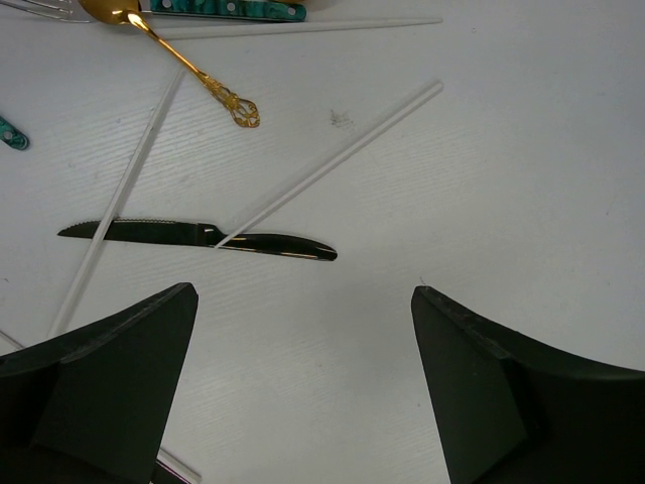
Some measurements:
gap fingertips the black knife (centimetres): 20.2
